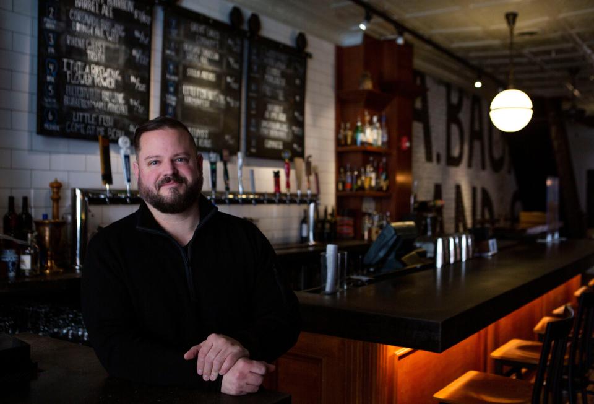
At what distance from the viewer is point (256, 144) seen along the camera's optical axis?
17.8 feet

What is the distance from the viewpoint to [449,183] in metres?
9.13

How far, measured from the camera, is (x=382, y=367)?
260cm

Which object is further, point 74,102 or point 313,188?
point 313,188

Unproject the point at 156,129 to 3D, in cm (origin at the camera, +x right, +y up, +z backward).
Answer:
(-43, 22, -190)

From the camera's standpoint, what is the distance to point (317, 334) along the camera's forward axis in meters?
2.71

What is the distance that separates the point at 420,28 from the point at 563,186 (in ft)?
19.6

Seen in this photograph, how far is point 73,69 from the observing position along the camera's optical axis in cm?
387

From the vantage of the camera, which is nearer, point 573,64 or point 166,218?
point 166,218

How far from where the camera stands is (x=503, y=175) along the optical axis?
1150cm

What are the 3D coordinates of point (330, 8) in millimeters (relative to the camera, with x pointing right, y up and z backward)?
(303, 1771, -5691)

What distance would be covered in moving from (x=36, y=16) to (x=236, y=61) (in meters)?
1.82

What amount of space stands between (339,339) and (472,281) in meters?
1.18

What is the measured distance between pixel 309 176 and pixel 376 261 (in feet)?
5.80

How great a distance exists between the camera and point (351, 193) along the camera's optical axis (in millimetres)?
6324

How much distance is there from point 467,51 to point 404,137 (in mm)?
1505

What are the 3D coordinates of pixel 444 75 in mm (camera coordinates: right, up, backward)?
(2039, 1748, -8586)

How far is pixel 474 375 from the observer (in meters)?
2.92

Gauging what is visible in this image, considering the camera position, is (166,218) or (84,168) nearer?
(166,218)

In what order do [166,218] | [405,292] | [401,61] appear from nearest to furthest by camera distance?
1. [166,218]
2. [405,292]
3. [401,61]

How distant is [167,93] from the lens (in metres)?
4.61

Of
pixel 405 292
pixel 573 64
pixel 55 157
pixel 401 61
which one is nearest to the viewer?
pixel 405 292

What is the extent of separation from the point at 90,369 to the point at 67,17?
108 inches
